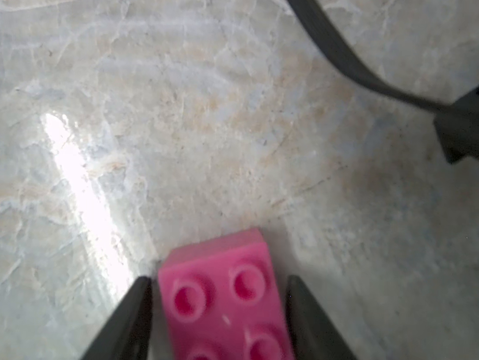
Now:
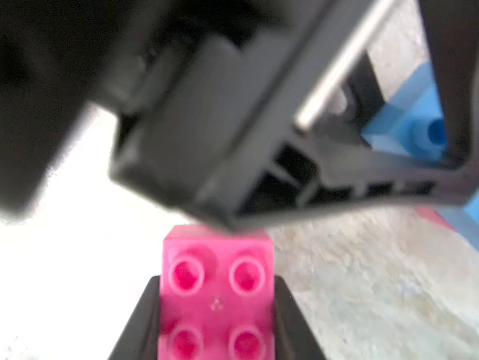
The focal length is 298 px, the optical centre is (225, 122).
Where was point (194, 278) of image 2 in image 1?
moved
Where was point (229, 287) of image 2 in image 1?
moved
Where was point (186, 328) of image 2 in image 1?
moved
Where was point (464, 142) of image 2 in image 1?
moved
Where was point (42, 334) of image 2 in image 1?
out of view
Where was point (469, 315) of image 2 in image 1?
out of view
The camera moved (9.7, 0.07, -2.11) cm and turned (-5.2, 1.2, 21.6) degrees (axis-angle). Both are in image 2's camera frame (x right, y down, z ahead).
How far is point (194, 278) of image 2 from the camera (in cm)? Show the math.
Same point in image 1: it moved, so can't triangulate
Estimated depth: about 8.6 cm
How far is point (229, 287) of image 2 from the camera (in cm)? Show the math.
Same point in image 1: it moved, so can't triangulate
Estimated depth: about 8.5 cm
